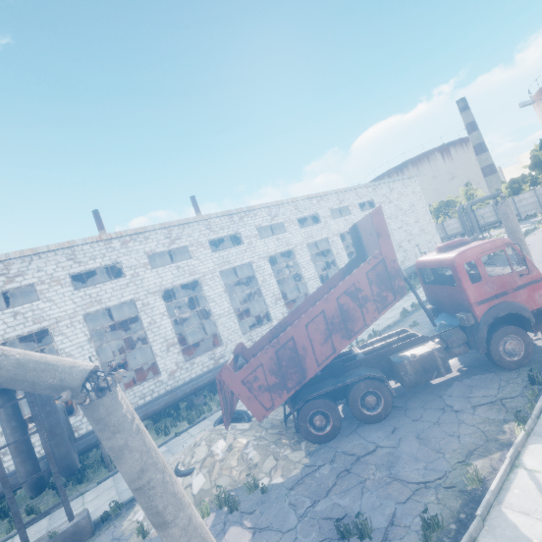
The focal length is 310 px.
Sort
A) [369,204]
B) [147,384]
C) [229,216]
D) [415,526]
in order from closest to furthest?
1. [415,526]
2. [147,384]
3. [229,216]
4. [369,204]

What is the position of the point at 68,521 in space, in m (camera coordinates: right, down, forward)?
(-5.67, 7.05, 9.29)

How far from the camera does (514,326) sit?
28.7 ft

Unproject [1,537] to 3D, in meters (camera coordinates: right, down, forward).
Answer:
(-9.11, 9.04, 11.34)

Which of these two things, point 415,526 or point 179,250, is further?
point 179,250

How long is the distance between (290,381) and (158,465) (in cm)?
583

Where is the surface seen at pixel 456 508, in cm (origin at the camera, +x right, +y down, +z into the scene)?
(330, 421, 552)

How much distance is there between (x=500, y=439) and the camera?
6609 mm

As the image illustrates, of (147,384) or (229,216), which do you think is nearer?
(147,384)

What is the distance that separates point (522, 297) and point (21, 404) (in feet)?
130

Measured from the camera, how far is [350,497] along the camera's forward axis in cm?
676

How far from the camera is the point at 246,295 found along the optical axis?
71924 millimetres

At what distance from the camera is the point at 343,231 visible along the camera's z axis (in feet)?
104

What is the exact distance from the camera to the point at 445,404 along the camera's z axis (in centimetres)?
861

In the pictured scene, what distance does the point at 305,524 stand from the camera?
654cm

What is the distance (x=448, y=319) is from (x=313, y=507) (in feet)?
22.6

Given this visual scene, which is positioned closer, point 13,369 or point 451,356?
point 13,369

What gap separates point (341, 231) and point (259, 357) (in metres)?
24.7

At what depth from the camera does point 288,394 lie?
29.0ft

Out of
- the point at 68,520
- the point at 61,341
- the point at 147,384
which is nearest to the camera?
the point at 68,520

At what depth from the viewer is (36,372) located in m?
3.10

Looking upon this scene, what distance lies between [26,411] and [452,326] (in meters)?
37.5

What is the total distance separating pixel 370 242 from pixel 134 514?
10.9m
